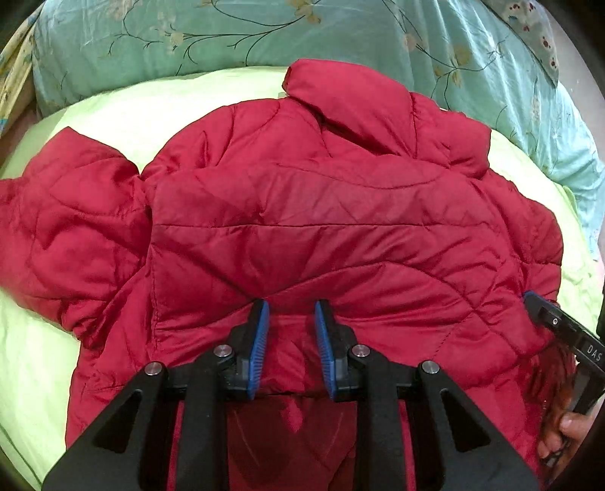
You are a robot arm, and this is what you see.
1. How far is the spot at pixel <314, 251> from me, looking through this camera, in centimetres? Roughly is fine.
11 centimetres
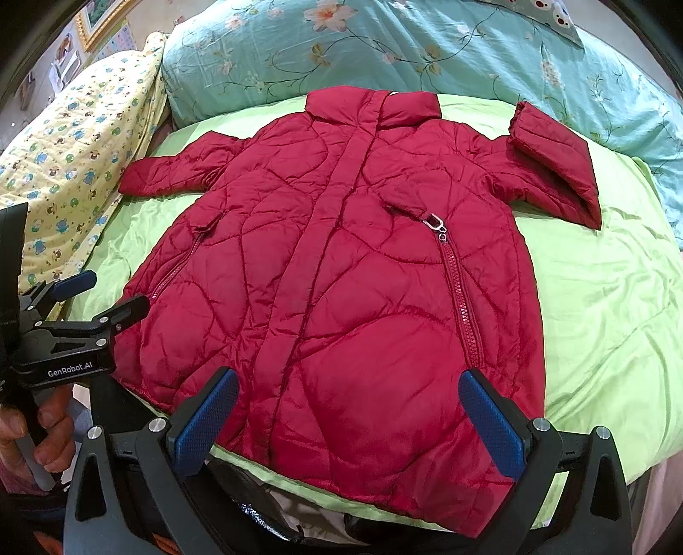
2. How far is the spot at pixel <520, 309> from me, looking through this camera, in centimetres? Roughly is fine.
18 centimetres
